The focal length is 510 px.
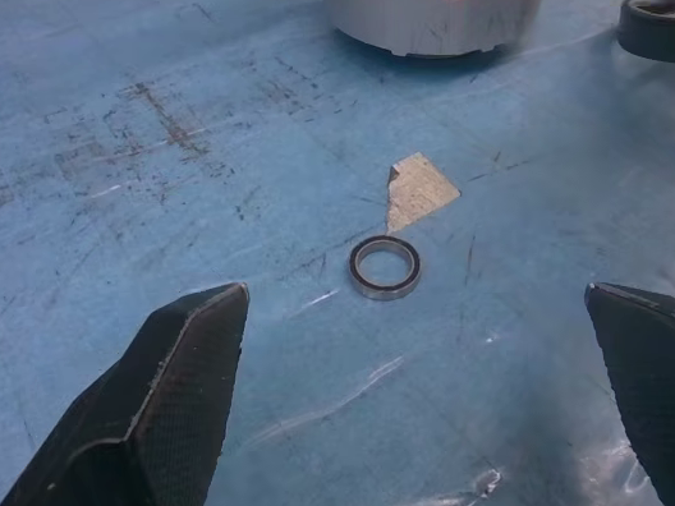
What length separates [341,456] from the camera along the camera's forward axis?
0.356 feet

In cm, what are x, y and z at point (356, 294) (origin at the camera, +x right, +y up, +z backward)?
(0.5, -1.1, -13.8)

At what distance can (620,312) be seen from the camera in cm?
8.7

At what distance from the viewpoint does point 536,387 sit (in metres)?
0.116

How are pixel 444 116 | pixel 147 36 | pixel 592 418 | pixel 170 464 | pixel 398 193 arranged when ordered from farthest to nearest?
pixel 147 36
pixel 444 116
pixel 398 193
pixel 592 418
pixel 170 464

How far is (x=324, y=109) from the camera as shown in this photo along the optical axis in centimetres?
19.6

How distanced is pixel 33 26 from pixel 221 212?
6.73 inches

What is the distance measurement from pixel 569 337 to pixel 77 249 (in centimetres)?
14.2

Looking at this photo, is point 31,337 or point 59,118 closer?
point 31,337

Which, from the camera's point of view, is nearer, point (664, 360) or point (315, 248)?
point (664, 360)

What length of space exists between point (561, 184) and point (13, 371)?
0.167 metres

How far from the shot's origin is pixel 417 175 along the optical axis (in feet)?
0.552

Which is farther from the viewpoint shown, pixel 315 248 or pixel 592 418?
pixel 315 248

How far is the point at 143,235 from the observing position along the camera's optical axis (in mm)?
156

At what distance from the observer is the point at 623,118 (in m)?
0.185

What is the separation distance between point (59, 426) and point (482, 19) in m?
0.191

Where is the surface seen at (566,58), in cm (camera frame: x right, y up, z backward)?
(9.9, 8.4, -21.4)

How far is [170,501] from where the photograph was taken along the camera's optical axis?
6.6cm

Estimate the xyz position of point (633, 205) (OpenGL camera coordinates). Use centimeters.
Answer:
(9.4, 1.5, -15.5)

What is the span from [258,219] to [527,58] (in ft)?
0.461

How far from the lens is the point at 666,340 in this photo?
7.2 centimetres

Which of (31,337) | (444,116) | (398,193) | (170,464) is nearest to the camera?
(170,464)
